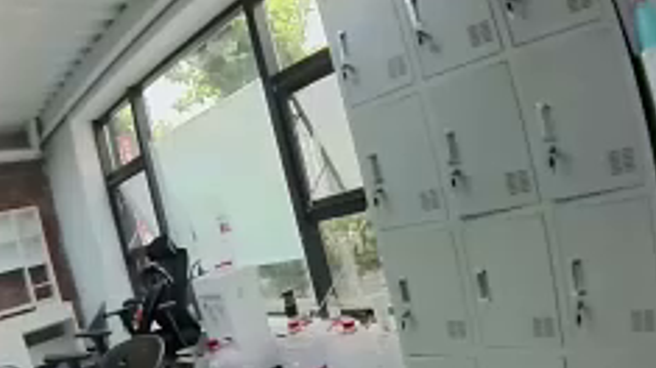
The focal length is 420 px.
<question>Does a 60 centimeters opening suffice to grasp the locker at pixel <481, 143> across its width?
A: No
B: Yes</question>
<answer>B: Yes</answer>
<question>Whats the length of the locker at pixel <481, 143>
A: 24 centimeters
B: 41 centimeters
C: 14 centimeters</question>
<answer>B: 41 centimeters</answer>
